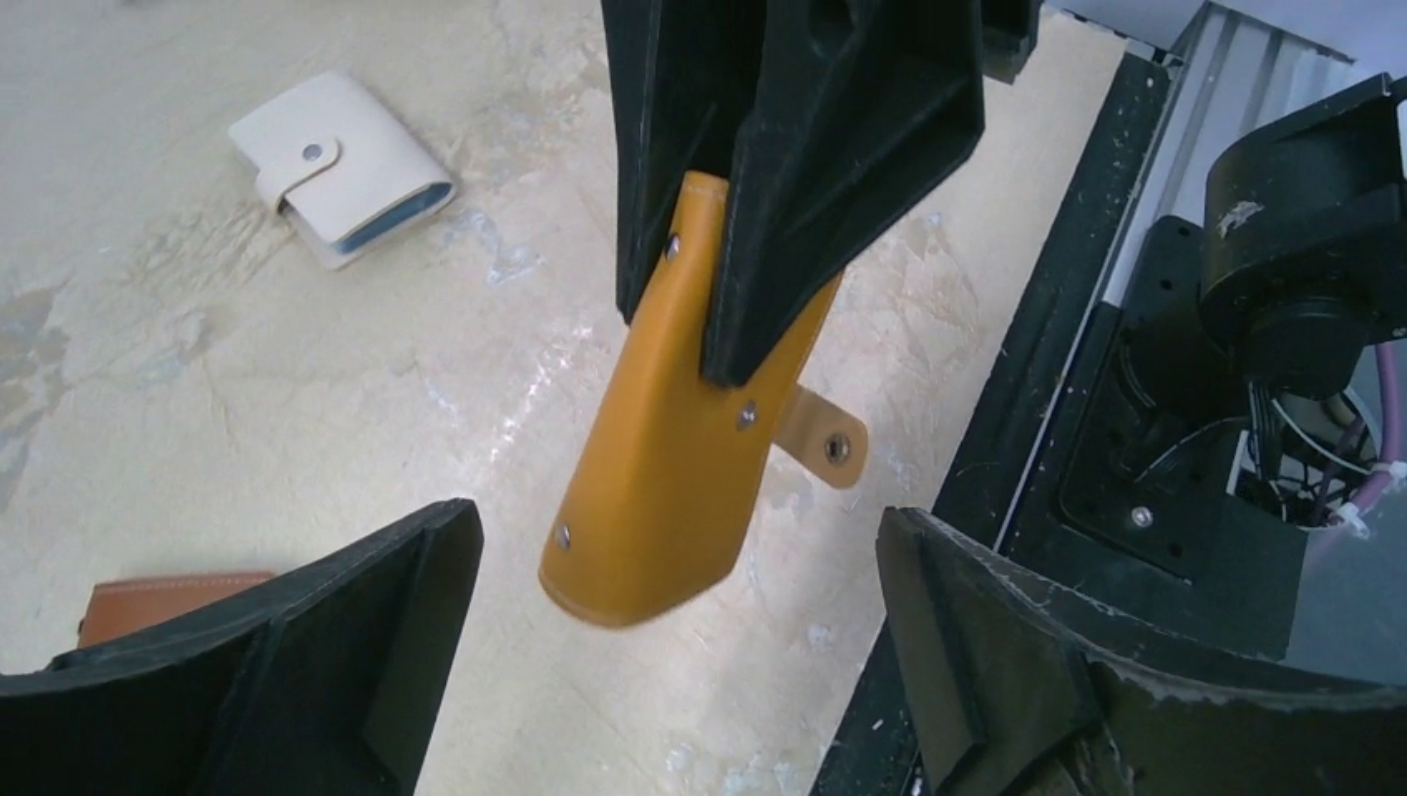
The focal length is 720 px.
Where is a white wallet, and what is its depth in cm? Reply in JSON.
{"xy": [354, 181], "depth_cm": 36.5}
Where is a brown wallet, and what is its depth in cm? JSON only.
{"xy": [130, 604], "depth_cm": 27.9}
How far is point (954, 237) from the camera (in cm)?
40.0
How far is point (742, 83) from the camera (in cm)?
14.9
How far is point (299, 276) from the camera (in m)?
0.368
